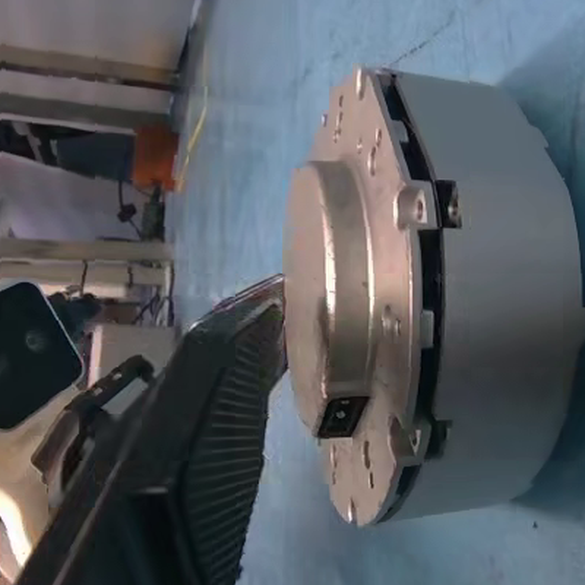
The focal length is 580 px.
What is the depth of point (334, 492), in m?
0.125
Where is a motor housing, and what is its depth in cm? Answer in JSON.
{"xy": [495, 323], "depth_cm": 9.0}
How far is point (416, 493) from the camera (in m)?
0.098
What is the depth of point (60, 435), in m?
0.187
